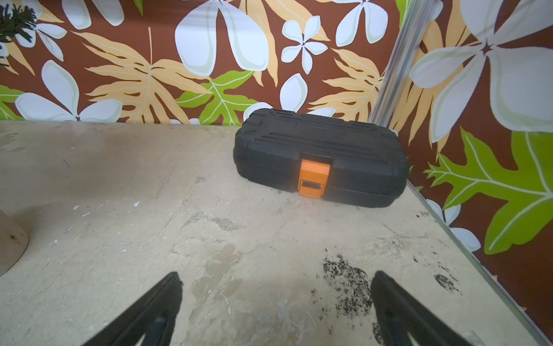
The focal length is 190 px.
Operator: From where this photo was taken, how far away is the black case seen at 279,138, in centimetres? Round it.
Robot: 28cm
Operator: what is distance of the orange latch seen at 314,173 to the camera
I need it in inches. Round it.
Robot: 10in
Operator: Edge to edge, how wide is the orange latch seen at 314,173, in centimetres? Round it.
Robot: 4cm
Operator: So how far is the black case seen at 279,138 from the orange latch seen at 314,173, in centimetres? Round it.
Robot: 7cm
